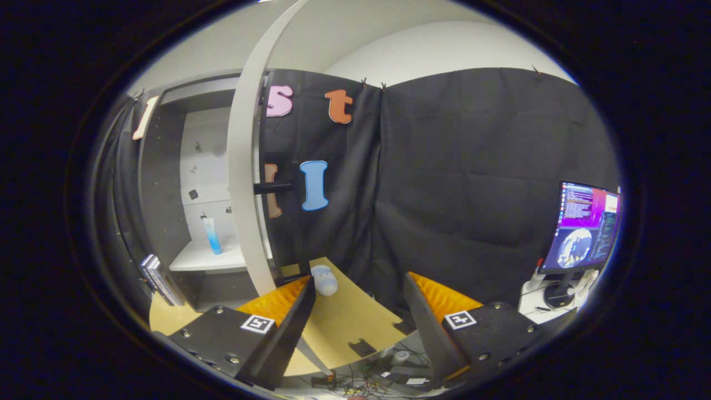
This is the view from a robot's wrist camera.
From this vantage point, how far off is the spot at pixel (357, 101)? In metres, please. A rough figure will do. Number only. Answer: 1.06
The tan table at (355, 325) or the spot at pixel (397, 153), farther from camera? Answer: spot at pixel (397, 153)
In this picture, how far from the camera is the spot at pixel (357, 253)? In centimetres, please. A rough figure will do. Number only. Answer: 138
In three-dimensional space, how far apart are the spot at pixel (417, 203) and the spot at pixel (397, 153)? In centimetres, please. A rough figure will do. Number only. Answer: 40
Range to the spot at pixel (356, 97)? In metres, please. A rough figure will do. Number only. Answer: 1.05
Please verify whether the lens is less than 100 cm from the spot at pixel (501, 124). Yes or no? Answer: yes
